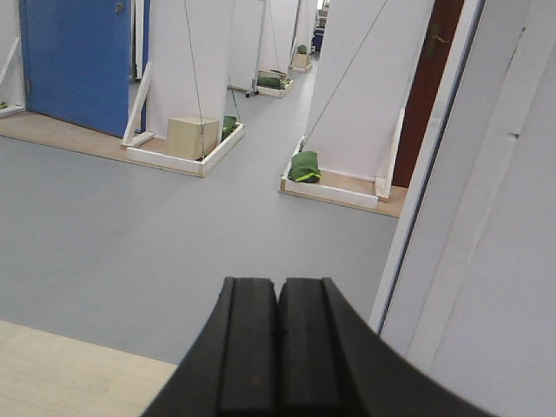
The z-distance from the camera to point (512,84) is 37.1 cm.
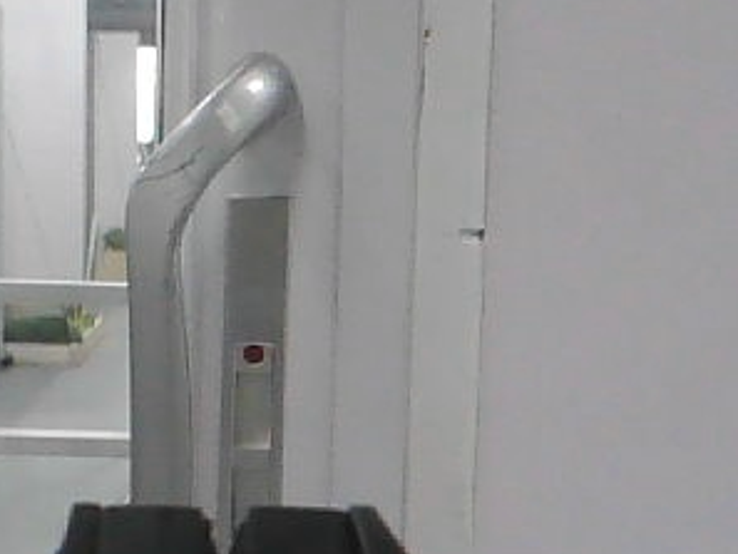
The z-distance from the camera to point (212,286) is 52.3 cm.
